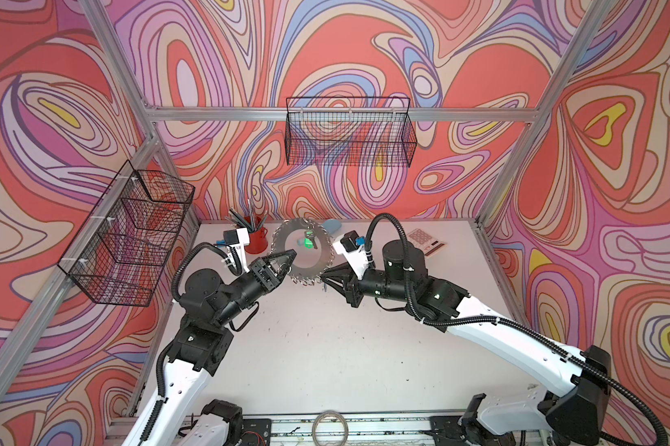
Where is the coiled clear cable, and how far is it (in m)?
(324, 413), 0.761 m
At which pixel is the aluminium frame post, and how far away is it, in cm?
(102, 18), 72.9 cm
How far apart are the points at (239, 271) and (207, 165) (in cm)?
68.7
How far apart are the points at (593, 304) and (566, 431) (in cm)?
44.8
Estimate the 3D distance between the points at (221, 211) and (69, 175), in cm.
59.8
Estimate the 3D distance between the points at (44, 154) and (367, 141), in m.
0.85
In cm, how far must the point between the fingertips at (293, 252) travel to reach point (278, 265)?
4.4
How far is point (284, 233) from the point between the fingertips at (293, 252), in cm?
4.7
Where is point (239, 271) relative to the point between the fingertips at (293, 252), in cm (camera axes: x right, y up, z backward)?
-9.2, -3.4, 8.2
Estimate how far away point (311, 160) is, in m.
1.09
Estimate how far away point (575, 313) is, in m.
0.80
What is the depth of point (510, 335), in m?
0.46
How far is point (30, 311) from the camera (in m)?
0.56
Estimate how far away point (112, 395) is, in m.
0.78
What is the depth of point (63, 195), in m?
0.64
